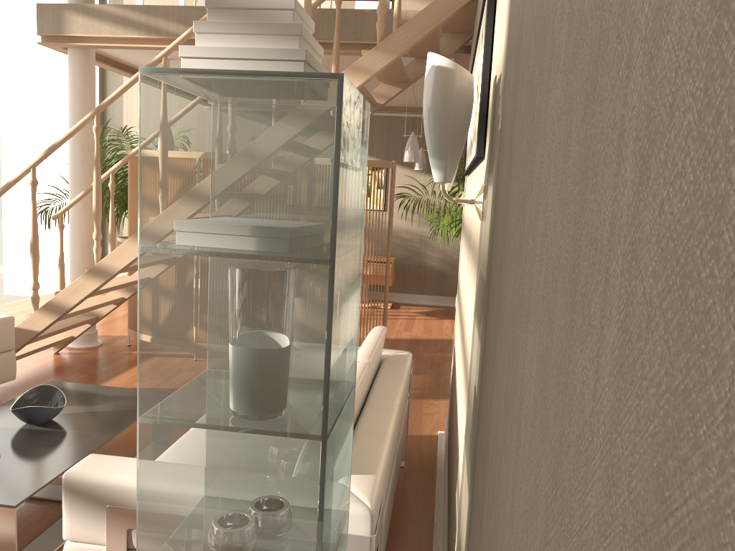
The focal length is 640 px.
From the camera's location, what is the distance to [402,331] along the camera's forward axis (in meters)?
6.55

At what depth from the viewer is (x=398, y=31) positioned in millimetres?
3508

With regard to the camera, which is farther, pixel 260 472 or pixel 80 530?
pixel 80 530

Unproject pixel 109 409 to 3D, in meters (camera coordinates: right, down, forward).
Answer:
(-1.25, 0.65, 3.08)

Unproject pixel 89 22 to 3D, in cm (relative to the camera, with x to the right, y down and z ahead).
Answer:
(-210, -191, 482)

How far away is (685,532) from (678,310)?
7 cm

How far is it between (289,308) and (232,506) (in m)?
0.39

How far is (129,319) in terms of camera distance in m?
5.37

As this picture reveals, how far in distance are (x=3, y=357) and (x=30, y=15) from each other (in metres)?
4.91

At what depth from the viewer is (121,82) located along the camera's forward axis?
8414mm

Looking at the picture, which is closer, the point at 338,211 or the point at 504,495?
the point at 504,495

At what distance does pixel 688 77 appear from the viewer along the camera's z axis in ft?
0.74

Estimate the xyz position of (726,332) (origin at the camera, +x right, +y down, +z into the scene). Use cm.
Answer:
(10, 2, 18)

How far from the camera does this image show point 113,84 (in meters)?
8.43

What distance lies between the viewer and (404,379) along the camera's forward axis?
9.50 ft

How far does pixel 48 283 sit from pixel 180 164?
7367mm

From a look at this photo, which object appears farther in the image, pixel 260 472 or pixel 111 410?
pixel 111 410

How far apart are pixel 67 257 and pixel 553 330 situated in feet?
27.7

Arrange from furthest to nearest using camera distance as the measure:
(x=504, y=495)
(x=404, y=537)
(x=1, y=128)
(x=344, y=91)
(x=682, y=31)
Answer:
(x=1, y=128) > (x=404, y=537) > (x=344, y=91) > (x=504, y=495) > (x=682, y=31)

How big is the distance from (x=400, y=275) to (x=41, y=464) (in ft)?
20.0

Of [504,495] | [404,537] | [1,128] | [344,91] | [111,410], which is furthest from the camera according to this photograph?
[1,128]

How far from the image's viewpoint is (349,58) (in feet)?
17.0

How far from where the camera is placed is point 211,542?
3.92 feet
